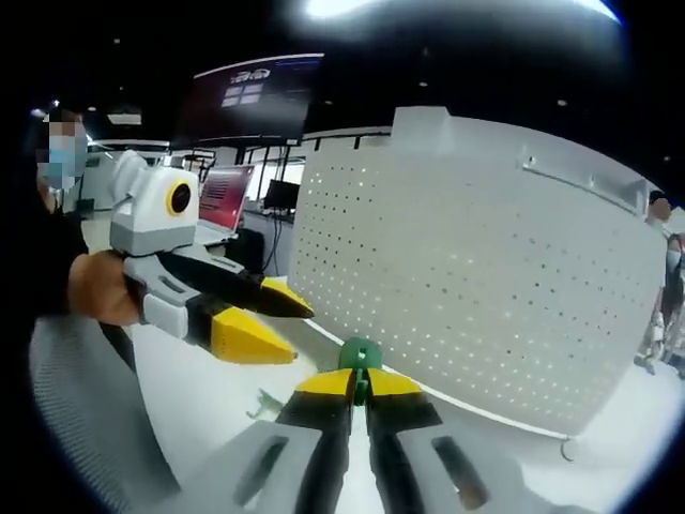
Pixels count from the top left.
In the depth comparison of the surface at [521, 222] and the surface at [290, 189], the closer one is the surface at [521, 222].
Of the surface at [528, 349] and the surface at [232, 326], the lower depth value goes to the surface at [232, 326].
Given the surface at [440, 240] and the surface at [351, 257], the farther one from the lens is the surface at [351, 257].
The real-world distance between the surface at [521, 222] and the surface at [381, 144] is approximately 385 centimetres.
The surface at [440, 240] and the surface at [290, 189] are 276 centimetres apart.
The distance between the camera and the surface at [381, 144] comes out to 351 centimetres.
